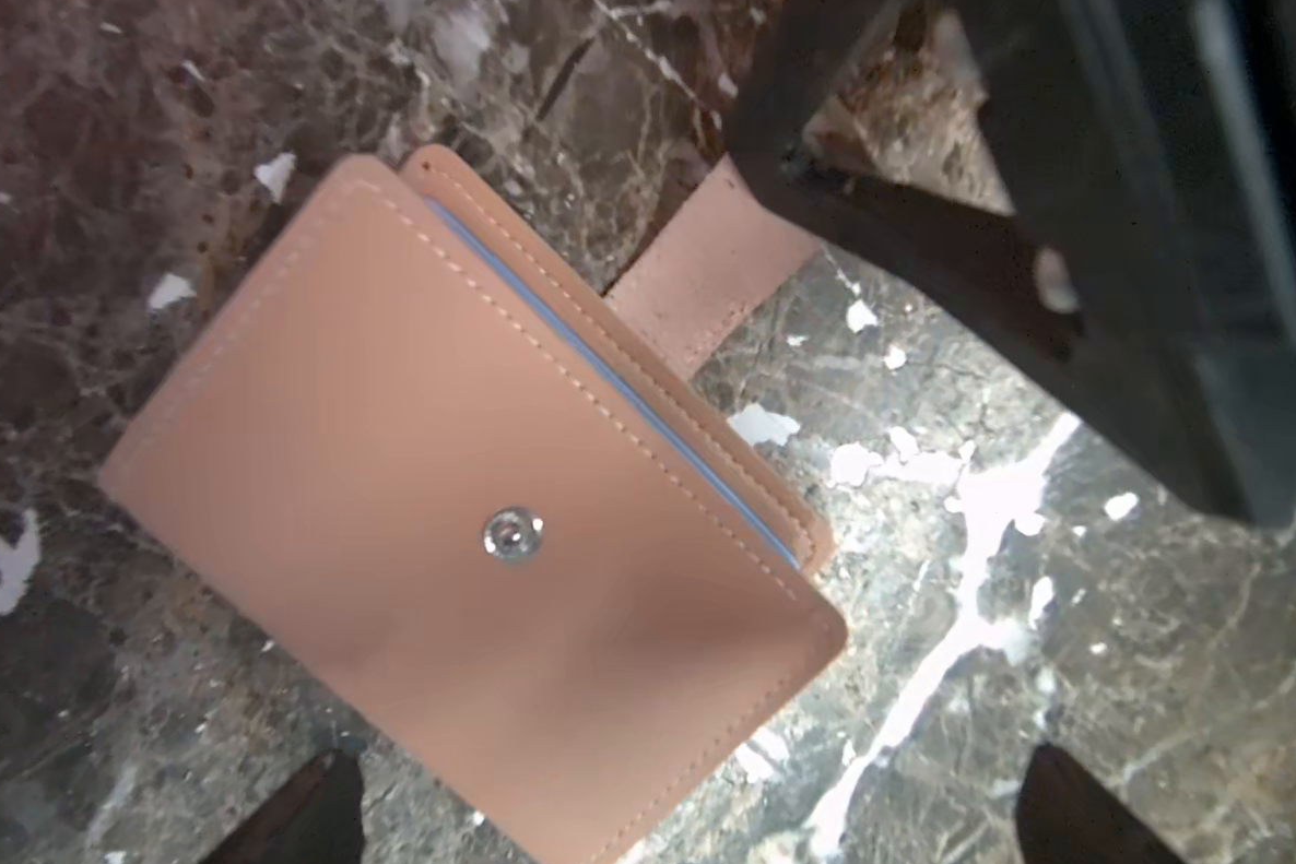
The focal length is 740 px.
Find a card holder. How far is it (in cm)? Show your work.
Location: (437, 474)
Endpoints: (240, 287), (736, 745)
Size in pixels = sqrt((736 - 240)^2 + (745 - 287)^2) = 675 px
Actual size ≈ 10.4 cm
Depth = focal length * actual size / size in pixels = 740 * 10.4 / 675 = 11.4 cm
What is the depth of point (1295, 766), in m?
0.159
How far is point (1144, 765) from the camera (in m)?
0.157
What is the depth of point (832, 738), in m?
0.152
